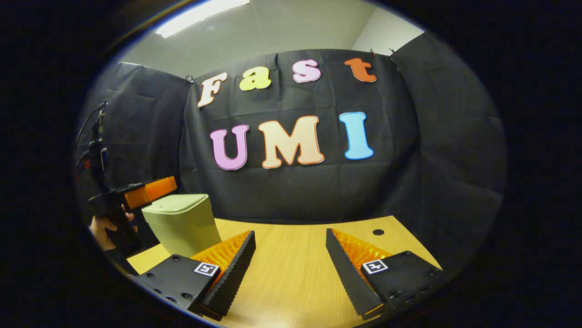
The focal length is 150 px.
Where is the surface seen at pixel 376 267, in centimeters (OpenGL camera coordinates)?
(5.5, -6.2, -6.4)

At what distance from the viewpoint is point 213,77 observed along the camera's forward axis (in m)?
0.82

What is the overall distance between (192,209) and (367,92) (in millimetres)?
992

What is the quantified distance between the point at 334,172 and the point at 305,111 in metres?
0.39

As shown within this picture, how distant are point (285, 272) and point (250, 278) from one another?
4.19 inches

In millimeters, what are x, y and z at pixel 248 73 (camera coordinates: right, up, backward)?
(-267, 835, -779)

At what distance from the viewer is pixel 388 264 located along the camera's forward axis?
62 millimetres

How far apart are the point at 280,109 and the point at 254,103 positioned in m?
0.17

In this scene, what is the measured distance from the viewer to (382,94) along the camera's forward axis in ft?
1.96

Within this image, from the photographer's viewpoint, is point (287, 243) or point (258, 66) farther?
point (258, 66)

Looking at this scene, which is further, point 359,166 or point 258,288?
point 359,166

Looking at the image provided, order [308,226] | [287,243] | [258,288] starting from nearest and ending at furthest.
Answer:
1. [258,288]
2. [287,243]
3. [308,226]

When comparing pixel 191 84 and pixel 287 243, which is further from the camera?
pixel 191 84

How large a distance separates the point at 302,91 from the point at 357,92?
31.6 centimetres

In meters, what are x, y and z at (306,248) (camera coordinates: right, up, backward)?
(0.070, -0.290, -0.487)

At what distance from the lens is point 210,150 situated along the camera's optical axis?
0.84 m

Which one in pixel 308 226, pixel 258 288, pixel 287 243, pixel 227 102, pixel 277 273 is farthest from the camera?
pixel 227 102

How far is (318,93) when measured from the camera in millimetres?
690

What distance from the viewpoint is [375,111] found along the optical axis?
0.63 meters

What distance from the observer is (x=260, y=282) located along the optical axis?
31.6 cm

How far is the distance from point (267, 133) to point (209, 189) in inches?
20.81

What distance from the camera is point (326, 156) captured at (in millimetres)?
721

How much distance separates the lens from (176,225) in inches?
10.63
